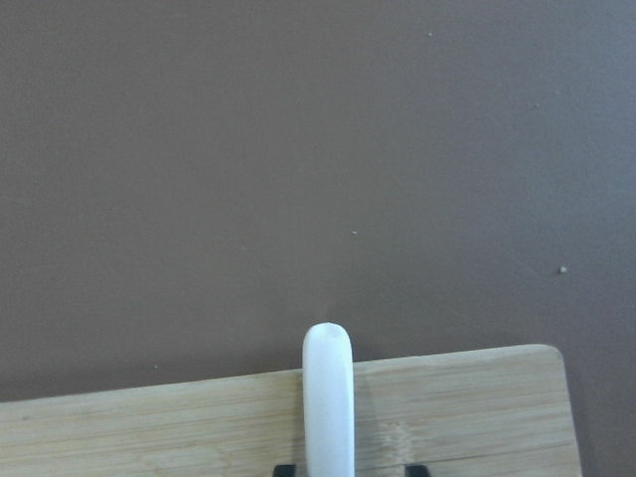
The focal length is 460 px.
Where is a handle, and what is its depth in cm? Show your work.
Pixel: (328, 397)
Edges: (303, 399), (354, 399)
Apparent size = 354 - 303 = 51 px
Actual size ≈ 1.7 cm
Distance = focal length · actual size / apparent size = 460 · 1.7 / 51 = 15.3 cm
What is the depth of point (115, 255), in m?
0.183
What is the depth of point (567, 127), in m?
0.196
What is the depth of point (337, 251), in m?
0.185
